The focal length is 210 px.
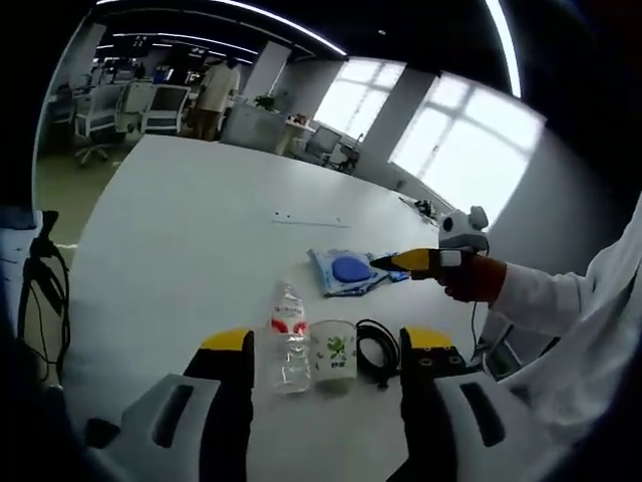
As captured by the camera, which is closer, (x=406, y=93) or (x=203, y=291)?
(x=203, y=291)

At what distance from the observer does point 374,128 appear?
9.904 feet

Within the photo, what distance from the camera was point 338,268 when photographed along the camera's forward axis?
0.46 m

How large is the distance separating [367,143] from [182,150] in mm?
3039

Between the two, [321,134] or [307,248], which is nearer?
[307,248]

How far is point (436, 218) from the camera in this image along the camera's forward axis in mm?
1713

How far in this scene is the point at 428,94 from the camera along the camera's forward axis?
2.31 m

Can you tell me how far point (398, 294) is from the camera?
51.1 cm

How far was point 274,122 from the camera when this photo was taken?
1.46 meters

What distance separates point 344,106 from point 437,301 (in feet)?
13.29

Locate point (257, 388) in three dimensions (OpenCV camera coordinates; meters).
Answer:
(-0.086, 0.182, 0.201)

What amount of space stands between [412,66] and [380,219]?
328.6 cm

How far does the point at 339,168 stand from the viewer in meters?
3.10

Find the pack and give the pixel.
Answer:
(393,271)

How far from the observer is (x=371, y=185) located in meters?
1.50

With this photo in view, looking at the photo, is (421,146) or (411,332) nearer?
(411,332)

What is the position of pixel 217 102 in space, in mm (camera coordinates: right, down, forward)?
(-1303, -1598, 1857)

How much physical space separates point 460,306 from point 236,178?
35.11 inches
